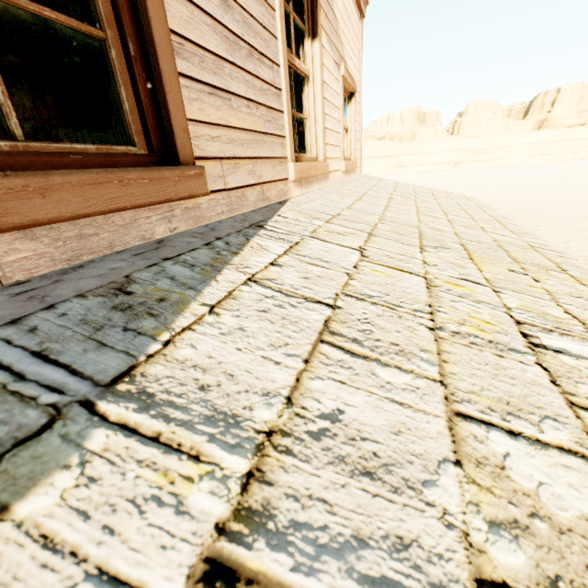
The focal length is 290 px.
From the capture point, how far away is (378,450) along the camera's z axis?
1.72 ft

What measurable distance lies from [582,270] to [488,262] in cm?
84

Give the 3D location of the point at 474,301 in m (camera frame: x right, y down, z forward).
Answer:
(0.74, 0.03, 1.21)

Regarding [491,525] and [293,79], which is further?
[293,79]

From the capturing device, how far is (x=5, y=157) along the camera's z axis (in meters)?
0.79

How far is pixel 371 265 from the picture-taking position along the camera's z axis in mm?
1400

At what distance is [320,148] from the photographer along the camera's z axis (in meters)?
3.43

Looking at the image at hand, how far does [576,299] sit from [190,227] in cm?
195

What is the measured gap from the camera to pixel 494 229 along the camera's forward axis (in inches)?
117

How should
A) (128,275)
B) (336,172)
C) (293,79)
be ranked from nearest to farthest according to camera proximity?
(128,275) → (293,79) → (336,172)

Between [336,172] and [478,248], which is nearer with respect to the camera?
[478,248]

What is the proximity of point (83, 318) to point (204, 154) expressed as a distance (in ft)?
3.58

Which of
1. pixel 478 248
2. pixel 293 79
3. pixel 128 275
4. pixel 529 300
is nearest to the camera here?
pixel 128 275

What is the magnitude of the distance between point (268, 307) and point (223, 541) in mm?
590

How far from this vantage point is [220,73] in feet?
5.15

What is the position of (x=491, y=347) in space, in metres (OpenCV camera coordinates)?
(0.61, 0.17, 0.91)

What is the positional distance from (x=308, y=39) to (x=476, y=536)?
155 inches

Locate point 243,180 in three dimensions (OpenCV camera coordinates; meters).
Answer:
(-0.32, -0.72, 1.86)

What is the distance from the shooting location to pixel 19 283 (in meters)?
0.79

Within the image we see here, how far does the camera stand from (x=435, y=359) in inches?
31.5

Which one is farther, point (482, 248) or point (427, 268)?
point (482, 248)

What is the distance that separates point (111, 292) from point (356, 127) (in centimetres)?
602

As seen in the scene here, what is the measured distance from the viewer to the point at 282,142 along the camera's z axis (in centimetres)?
238
